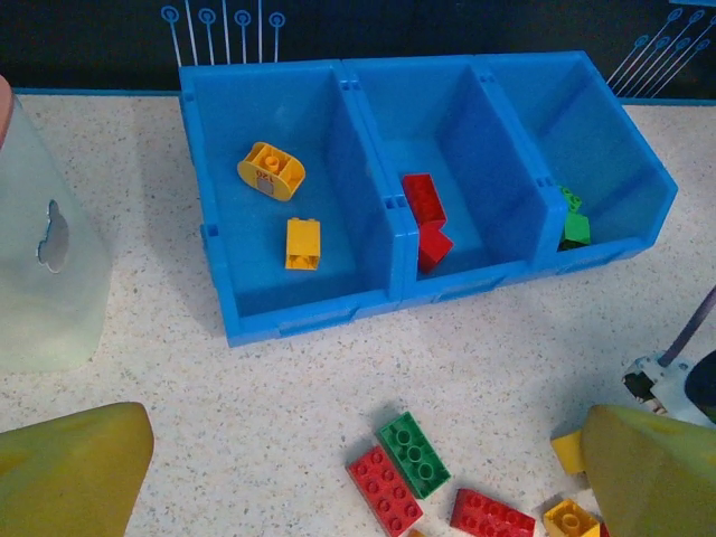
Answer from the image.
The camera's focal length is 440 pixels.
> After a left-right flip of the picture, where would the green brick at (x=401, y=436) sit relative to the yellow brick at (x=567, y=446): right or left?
Right
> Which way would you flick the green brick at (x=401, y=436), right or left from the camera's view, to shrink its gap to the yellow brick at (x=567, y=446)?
Right
